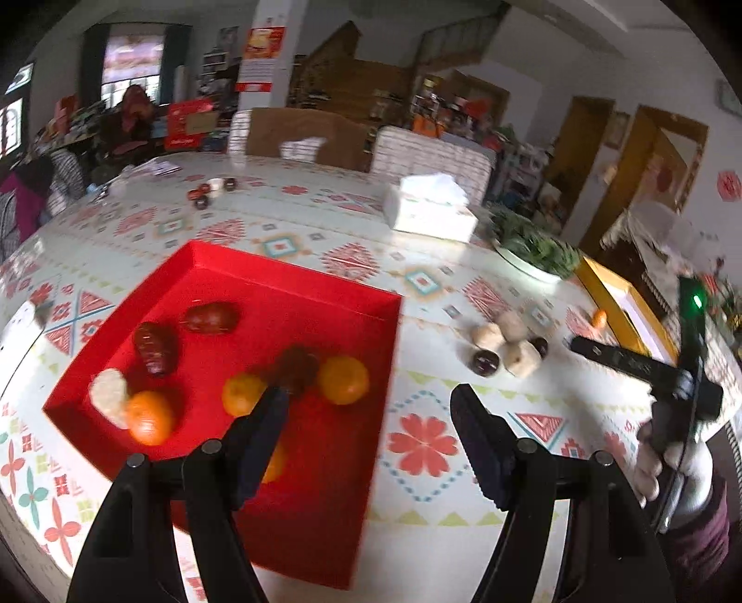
In the camera's view, which way would the dark round fruit at column 485, row 363 need to slide to line up with the orange at column 343, row 375: right or left?
A. right
B. left
B

In a per-half count of items, which half's total, right or left, does the dark round fruit at column 485, row 363 not add to?
A. right
B. left
B

